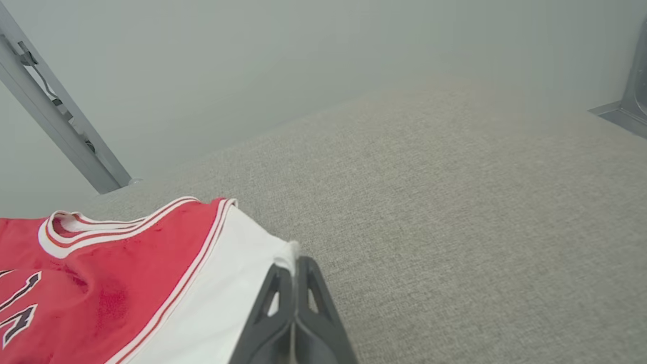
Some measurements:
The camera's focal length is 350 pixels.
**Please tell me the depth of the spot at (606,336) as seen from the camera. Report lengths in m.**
Its depth is about 0.128 meters.

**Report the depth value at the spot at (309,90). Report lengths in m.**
I'd estimate 0.614 meters.

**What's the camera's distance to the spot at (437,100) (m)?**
Estimated at 0.318 meters.

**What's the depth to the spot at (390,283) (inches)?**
That's 6.7 inches.

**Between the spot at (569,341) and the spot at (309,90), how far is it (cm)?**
That's roughly 54.1 centimeters.

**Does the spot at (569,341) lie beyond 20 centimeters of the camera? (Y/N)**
N.

